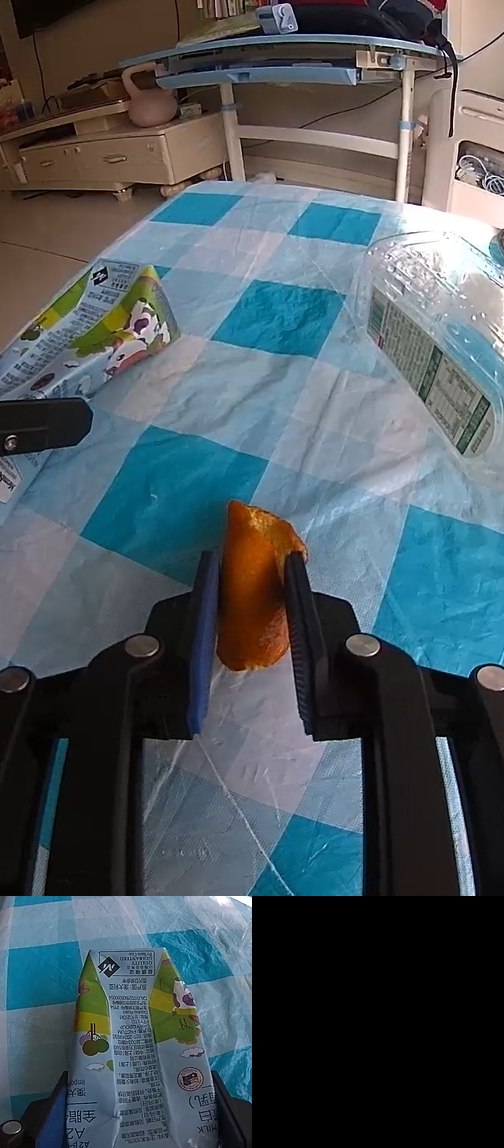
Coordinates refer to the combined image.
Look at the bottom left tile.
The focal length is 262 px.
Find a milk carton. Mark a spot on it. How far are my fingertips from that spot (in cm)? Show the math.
Where the fingertips would meet: pixel (138, 1078), depth ≈ 13.1 cm
Milk carton: pixel (135, 1074), depth ≈ 10.7 cm
Forward = object depth - fingertip depth = 10.7 - 13.1 = -2.4 cm
Right of the fingertips ≈ -0.1 cm
Down from the fingertips ≈ -0.8 cm
Straight-line distance = √(forward² + right² + down²) = √((-2.4)² + (-0.1)² + (-0.8)²) = 2.5 cm
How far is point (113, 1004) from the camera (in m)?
0.123
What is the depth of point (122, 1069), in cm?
10.8
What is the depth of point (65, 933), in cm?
19.8
